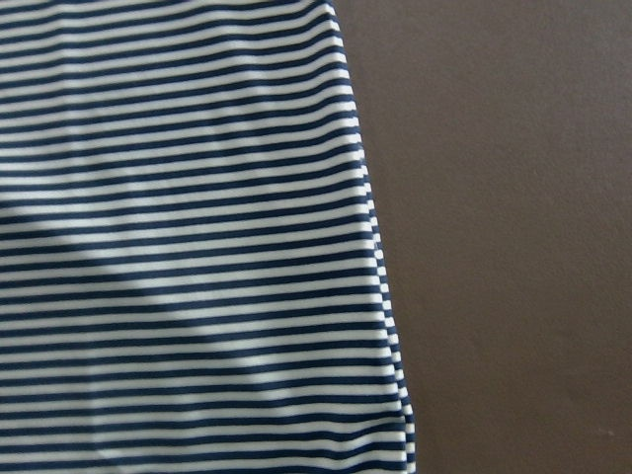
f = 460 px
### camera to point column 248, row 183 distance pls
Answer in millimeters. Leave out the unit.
178

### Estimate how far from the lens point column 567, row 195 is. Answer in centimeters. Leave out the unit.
17.0

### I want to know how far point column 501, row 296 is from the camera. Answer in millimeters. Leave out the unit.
168

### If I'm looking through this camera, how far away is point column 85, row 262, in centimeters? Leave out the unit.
18.4

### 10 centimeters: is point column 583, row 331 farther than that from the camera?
yes

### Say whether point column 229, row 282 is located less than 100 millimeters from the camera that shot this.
no

